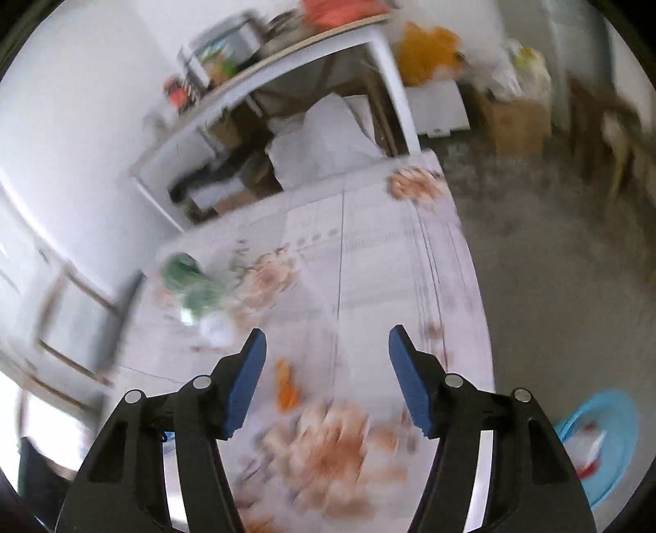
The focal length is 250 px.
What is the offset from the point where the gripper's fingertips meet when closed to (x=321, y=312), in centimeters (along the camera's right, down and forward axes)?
(-0.6, 0.7, 13.4)

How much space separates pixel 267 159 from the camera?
107.7 cm

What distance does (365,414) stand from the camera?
18.0 centimetres

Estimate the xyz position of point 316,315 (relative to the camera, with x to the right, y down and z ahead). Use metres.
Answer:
(-0.010, 0.047, 0.264)

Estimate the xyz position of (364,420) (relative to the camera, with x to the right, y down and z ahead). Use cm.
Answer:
(3.1, 12.1, 17.7)

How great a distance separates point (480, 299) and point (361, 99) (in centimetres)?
110.6

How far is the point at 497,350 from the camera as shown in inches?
21.03

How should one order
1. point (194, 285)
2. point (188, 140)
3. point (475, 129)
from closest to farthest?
point (194, 285) < point (475, 129) < point (188, 140)

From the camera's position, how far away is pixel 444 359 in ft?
0.60

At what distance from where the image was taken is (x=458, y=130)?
1.18m

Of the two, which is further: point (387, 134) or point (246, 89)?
point (387, 134)

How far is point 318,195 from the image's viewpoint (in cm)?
39.8

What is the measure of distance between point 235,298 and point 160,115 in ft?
3.67

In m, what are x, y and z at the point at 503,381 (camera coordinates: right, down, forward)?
(0.451, 0.281, 0.478)

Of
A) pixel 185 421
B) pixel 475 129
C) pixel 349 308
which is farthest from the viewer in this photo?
pixel 475 129

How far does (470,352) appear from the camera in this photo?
0.18m

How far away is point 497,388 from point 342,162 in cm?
110.7

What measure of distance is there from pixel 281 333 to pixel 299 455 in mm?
132

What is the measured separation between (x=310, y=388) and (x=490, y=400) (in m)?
0.18

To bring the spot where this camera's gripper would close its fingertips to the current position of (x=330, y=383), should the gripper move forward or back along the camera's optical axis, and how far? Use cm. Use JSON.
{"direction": "forward", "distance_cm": 8.2}

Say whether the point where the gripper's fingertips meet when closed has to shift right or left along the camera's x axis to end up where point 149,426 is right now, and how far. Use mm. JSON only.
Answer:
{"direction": "left", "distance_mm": 54}

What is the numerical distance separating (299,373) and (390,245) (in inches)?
6.54

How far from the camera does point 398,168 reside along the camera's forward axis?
0.35 meters

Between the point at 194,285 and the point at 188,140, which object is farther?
the point at 188,140

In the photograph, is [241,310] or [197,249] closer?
[241,310]

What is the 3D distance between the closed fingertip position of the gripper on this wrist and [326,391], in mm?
106

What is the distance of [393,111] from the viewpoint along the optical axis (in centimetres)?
115.1
